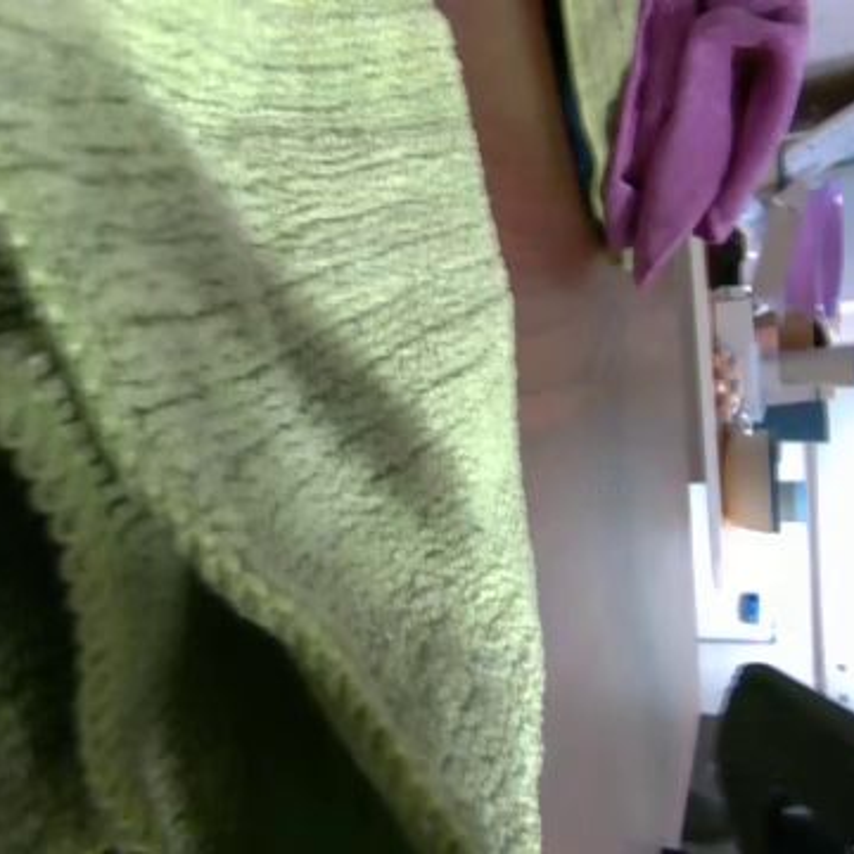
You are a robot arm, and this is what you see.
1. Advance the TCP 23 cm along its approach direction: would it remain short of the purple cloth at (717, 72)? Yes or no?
yes
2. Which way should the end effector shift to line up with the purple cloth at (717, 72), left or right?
right
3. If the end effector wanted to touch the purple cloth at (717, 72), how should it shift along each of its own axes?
17.0 cm to the right, 6.4 cm up, 32.8 cm forward
